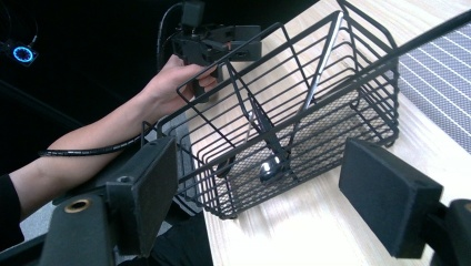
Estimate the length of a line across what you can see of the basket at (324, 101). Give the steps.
Actual span: about 17.9 cm
Opposite edges: (249, 40), (313, 177)
Apparent span = sqrt((313 - 249)^2 + (177 - 40)^2) = 151 px
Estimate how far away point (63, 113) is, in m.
1.053
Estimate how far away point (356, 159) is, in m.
0.090
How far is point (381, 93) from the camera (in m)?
0.279
